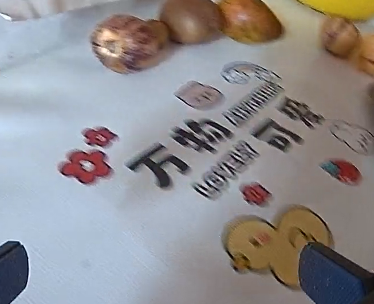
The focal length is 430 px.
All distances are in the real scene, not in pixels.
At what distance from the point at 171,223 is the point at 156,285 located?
0.139 ft

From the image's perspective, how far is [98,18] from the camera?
0.377m

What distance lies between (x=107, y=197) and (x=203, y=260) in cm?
6.5

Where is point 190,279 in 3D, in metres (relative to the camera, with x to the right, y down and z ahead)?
(0.002, 0.063, 0.206)

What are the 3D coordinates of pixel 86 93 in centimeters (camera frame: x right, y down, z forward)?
(-7.6, -4.4, 31.5)

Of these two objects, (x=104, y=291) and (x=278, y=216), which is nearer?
(x=104, y=291)

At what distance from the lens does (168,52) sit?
389 mm

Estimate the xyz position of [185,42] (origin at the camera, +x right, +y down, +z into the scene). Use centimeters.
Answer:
(-0.1, -10.3, 39.6)

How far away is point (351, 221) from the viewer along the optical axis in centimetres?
25.7

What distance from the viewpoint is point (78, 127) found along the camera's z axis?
28.2 cm

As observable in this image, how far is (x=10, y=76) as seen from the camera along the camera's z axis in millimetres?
313

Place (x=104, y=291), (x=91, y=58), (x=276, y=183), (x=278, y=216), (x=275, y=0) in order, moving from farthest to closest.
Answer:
(x=275, y=0) → (x=91, y=58) → (x=276, y=183) → (x=278, y=216) → (x=104, y=291)

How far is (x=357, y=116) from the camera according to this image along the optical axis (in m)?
0.359

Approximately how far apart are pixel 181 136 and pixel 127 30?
0.098 metres

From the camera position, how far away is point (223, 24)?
418 mm

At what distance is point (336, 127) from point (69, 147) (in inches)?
8.34

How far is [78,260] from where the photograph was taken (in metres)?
0.202

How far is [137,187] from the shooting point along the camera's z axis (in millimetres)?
250

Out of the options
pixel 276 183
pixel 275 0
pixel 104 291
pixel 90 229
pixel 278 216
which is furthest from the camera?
pixel 275 0

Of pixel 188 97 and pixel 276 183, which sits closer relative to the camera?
pixel 276 183

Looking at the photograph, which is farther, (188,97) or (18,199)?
(188,97)

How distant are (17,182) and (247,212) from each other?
0.445ft

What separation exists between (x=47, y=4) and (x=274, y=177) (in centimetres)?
20.9
